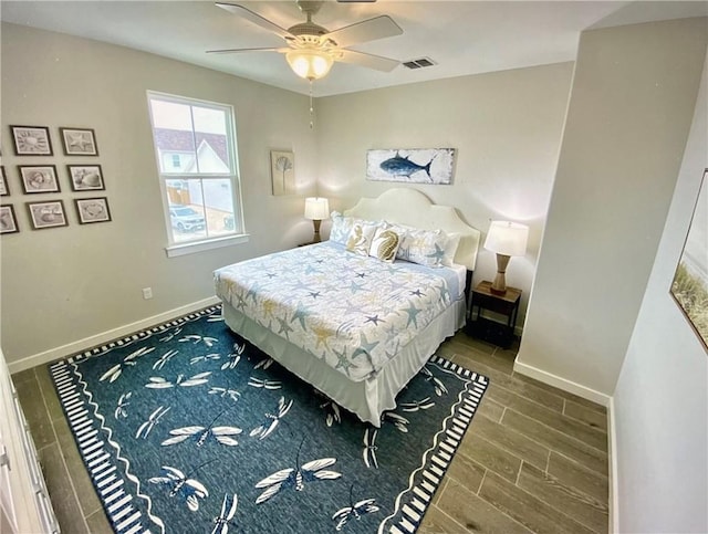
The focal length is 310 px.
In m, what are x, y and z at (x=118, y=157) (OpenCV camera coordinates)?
(-2.06, -0.96, 2.70)

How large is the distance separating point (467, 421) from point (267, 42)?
10.1 ft

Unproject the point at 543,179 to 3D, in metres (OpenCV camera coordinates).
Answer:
(1.72, -0.79, 2.79)

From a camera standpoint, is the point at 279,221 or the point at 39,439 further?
the point at 279,221

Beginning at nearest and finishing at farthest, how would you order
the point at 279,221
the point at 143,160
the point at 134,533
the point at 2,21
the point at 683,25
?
the point at 134,533 < the point at 683,25 < the point at 2,21 < the point at 143,160 < the point at 279,221

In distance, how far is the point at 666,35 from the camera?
1.74 metres

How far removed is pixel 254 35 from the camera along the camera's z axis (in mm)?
2213

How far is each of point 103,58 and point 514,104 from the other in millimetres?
3508

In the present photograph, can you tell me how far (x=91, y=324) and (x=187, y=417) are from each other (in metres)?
1.52

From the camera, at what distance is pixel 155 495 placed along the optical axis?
5.22ft

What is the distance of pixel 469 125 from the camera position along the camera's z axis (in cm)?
311

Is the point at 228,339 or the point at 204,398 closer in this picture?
the point at 204,398

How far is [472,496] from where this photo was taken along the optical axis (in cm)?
162

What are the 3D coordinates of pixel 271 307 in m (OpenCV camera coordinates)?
(-0.62, 0.31, 2.31)

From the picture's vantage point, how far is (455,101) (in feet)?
10.3

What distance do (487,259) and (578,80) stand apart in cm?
168

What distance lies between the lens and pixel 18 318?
2.40 metres

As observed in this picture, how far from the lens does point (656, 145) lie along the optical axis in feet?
5.99

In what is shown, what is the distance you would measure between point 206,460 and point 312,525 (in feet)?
2.40

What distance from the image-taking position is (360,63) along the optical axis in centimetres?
203

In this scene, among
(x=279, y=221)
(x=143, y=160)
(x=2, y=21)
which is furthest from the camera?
(x=279, y=221)

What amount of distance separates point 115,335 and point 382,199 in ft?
10.3

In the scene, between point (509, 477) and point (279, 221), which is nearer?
point (509, 477)
